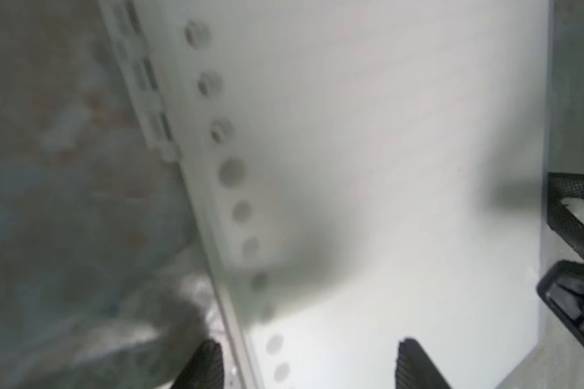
Prompt: From the wrist cam's point of view, where is the faintly ruled top page located at (359, 69) relative to the gripper's aim, horizontally and vertically?
A. right by 0.014 m, down by 0.059 m
B. right by 0.014 m, up by 0.059 m
Response: B

